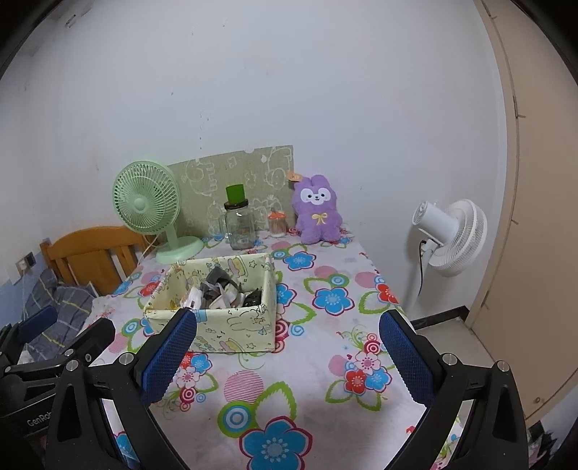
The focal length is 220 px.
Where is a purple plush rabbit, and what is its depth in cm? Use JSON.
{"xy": [320, 221], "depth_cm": 62.7}
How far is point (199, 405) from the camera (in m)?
0.23
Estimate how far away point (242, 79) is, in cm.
55.3
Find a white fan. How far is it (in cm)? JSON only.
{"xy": [456, 232], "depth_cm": 58.5}
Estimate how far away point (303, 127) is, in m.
0.64
